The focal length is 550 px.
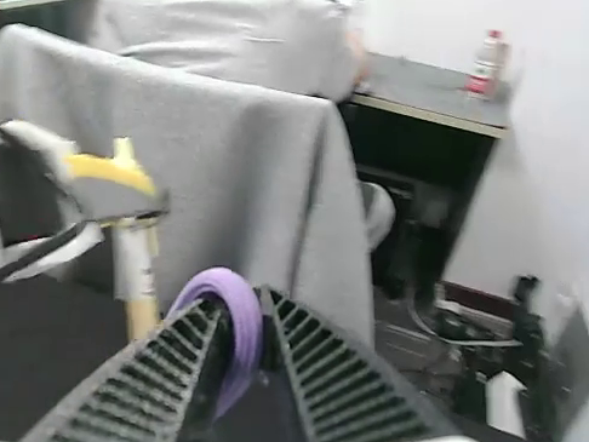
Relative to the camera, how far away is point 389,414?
0.091 m

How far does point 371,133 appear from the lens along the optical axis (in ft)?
6.052

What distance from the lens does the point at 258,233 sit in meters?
0.725

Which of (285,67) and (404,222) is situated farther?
(404,222)

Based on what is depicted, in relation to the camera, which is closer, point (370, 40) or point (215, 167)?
point (215, 167)

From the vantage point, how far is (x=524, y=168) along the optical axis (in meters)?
1.669

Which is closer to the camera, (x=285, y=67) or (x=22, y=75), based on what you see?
(x=22, y=75)

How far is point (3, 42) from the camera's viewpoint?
68.9 centimetres

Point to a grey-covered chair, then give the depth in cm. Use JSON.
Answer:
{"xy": [205, 167], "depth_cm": 67.9}

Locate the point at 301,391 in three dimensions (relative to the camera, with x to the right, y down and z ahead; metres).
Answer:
(0.001, 0.030, 0.096)

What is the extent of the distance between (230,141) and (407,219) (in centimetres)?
129.8

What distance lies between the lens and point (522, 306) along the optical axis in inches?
69.45

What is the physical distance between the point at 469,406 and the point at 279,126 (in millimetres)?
1104

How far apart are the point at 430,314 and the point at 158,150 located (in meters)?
1.435

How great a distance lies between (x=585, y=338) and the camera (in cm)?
132.2

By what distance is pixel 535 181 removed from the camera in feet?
5.462

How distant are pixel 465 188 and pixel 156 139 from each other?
53.38 inches

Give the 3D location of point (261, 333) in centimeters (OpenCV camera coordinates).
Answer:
(-0.7, 2.5, 12.2)
